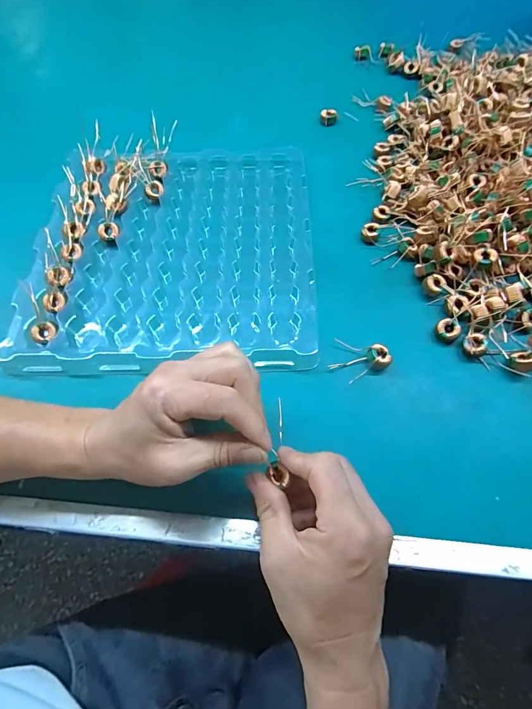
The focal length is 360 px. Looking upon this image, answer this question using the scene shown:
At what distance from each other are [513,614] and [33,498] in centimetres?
103.8

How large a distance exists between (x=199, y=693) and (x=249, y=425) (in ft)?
0.925

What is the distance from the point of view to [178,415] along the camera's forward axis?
0.226 metres

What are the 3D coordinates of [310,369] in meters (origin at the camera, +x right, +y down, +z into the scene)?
(0.041, 0.013, 0.328)

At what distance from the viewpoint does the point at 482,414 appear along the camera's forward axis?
1.026 feet

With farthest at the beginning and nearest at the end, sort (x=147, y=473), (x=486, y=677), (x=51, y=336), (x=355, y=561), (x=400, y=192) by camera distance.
(x=486, y=677), (x=400, y=192), (x=51, y=336), (x=147, y=473), (x=355, y=561)

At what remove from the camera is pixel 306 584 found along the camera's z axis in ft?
0.677

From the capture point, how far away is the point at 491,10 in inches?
25.47

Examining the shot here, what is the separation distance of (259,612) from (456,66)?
2.521 feet

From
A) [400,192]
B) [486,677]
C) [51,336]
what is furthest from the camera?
[486,677]

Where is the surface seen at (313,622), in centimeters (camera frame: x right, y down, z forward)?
(2.7, 14.8, 20.4)

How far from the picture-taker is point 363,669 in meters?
0.205

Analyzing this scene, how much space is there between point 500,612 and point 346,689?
911mm

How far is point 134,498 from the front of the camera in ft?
0.951

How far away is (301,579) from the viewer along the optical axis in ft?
0.682

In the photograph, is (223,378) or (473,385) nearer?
(223,378)

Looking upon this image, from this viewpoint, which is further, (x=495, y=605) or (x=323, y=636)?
(x=495, y=605)

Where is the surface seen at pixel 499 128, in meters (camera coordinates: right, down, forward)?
(0.245, -0.238, 0.362)

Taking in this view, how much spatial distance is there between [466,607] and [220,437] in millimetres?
976

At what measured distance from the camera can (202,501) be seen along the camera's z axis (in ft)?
0.938

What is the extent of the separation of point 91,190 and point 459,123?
438 millimetres

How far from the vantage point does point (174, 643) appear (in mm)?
360
